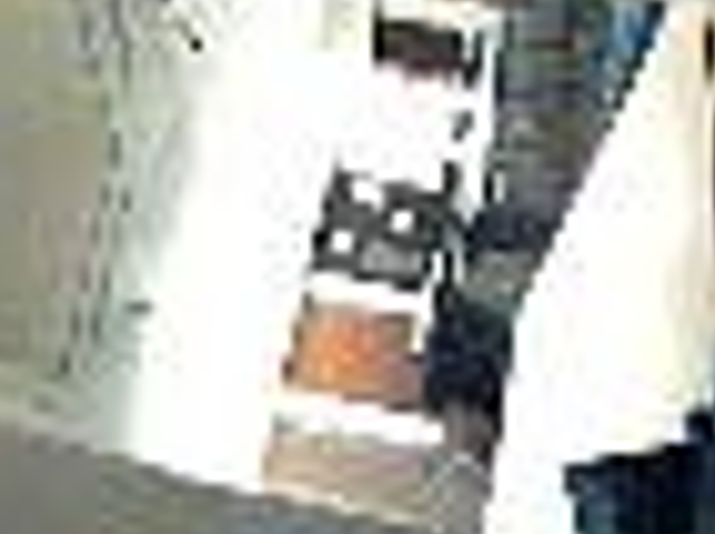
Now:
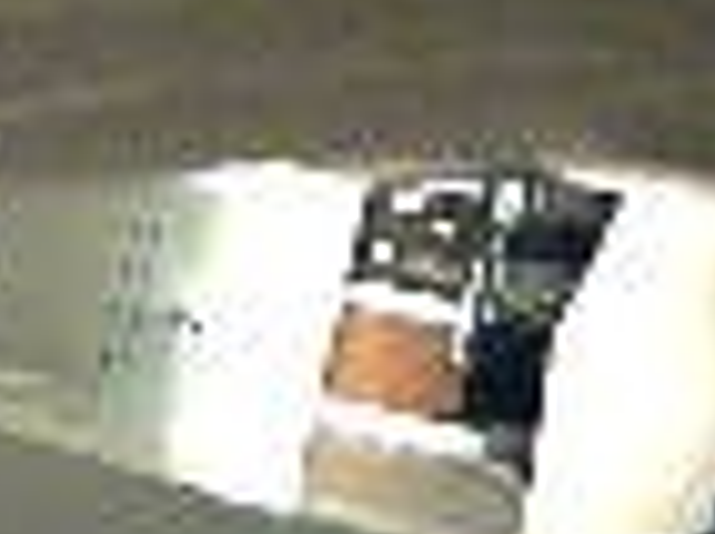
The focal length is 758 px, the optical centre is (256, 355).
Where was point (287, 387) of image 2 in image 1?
[250, 378]
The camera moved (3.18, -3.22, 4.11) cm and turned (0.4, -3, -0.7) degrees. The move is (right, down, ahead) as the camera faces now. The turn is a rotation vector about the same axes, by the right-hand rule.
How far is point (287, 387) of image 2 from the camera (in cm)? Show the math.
Match in image 1: (250, 378)
Lens distortion: small
Without the rotation = (250, 378) rotated by (-0.4, 3, 0.7) degrees = (289, 383)
Disparity in y = 383 − 387 = -4 px, too small to triangulate
Depth ≈ 383.8 cm
